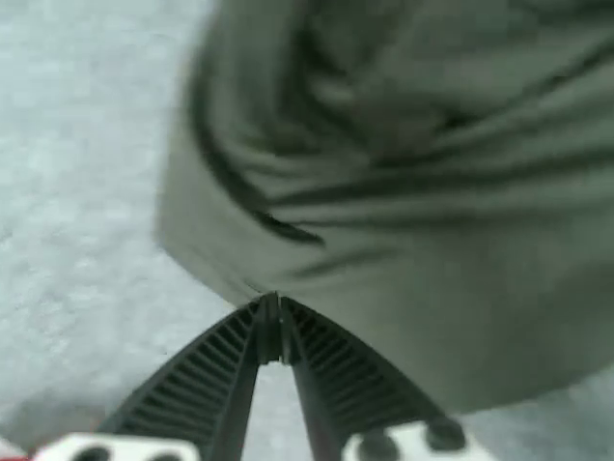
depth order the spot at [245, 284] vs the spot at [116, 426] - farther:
spot at [245, 284]
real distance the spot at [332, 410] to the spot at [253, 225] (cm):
13
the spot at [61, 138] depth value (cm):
22
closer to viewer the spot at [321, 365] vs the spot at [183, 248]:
spot at [321, 365]
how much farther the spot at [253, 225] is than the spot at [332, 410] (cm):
12
